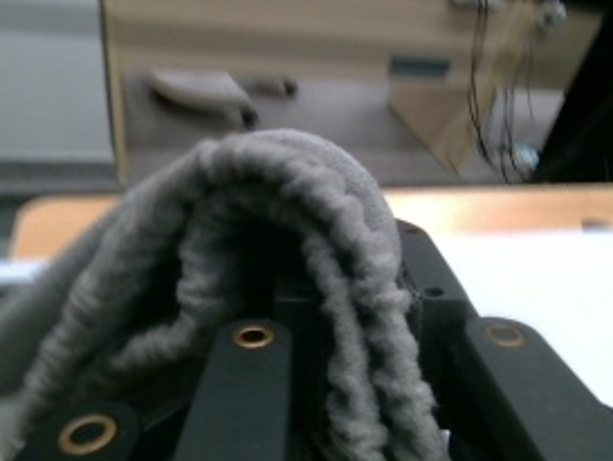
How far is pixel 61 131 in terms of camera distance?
127.2 cm

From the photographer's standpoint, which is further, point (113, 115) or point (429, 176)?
point (429, 176)

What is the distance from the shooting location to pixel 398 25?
55.13 inches

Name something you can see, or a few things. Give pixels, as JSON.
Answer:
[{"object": "cloth", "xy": [333, 194]}]

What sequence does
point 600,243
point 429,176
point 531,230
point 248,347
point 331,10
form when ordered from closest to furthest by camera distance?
point 248,347 → point 600,243 → point 531,230 → point 331,10 → point 429,176

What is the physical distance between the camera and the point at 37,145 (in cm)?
127.3

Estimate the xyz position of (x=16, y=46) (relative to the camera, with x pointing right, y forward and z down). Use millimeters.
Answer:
(-674, 1107, -428)

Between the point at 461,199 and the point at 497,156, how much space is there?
1.48 m

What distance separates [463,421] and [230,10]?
133.4cm

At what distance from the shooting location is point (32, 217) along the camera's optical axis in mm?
371

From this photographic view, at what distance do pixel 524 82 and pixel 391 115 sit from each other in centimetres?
58.0

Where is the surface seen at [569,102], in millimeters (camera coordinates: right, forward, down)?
(772, 1440, -376)

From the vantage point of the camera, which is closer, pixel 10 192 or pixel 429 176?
pixel 10 192

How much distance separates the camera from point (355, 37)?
54.86 inches

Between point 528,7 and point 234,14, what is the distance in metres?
0.87

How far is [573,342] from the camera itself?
13.63 inches

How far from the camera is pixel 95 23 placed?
1127 mm

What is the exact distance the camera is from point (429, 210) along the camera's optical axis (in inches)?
18.96
